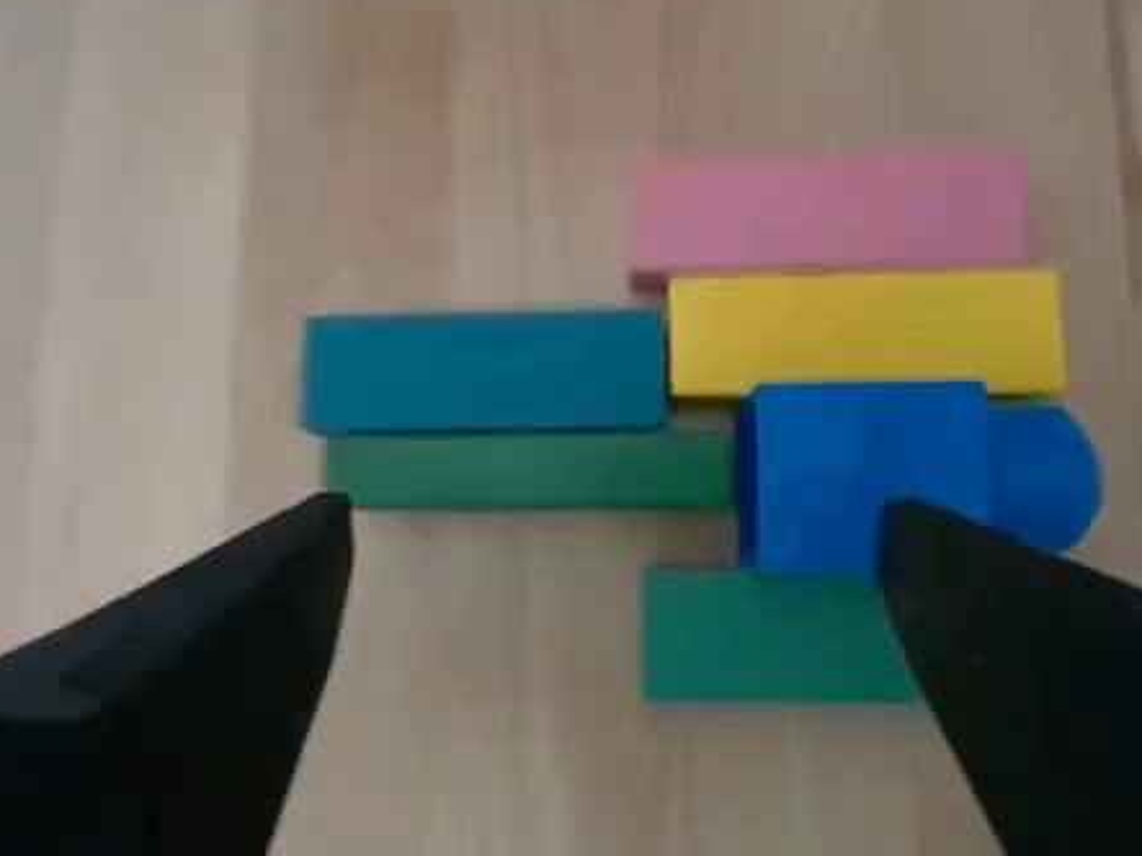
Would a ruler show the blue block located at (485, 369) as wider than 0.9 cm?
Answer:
yes
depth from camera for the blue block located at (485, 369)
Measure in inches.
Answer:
6.3 in
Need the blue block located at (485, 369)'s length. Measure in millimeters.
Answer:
70 mm
